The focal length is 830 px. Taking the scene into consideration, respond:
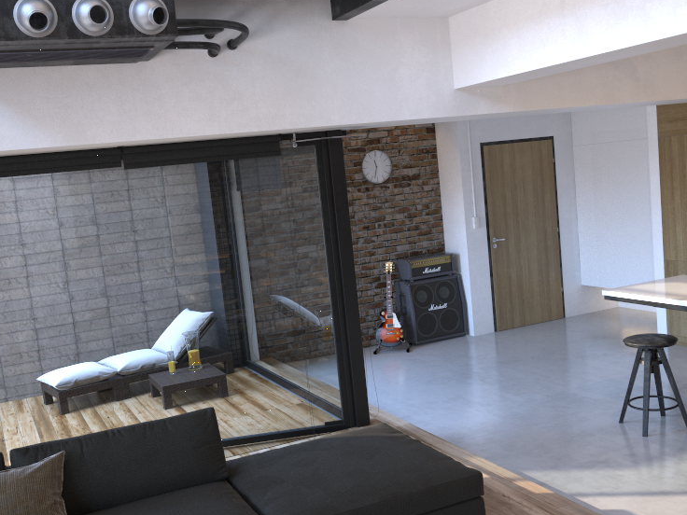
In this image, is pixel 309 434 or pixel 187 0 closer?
pixel 187 0

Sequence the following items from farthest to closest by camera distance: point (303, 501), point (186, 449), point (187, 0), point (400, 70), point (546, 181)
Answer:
point (546, 181), point (400, 70), point (187, 0), point (186, 449), point (303, 501)

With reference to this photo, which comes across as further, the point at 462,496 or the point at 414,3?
the point at 414,3

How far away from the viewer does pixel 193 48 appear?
14.4 ft

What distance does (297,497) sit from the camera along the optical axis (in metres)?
3.65

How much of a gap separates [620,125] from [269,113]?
5382mm

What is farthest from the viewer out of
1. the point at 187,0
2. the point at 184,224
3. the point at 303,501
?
the point at 184,224

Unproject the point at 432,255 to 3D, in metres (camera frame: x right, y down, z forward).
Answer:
(1.00, -0.02, 9.28)

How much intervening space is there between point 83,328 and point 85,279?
0.33 meters

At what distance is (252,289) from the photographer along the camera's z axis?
220 inches

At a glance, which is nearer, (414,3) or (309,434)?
(414,3)

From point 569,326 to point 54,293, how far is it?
19.4 ft

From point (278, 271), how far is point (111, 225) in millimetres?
1137

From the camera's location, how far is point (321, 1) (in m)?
4.91

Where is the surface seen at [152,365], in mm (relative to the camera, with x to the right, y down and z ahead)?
(-1284, 726, 5549)

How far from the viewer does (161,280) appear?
5507 millimetres

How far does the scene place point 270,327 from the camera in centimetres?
564

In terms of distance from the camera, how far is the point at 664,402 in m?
5.91

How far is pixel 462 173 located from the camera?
9.06 m

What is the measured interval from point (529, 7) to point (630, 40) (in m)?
0.79

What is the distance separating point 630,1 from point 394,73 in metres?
1.61

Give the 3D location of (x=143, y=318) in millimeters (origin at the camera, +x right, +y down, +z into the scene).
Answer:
(-1336, 409, 5514)

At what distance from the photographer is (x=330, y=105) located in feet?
16.3
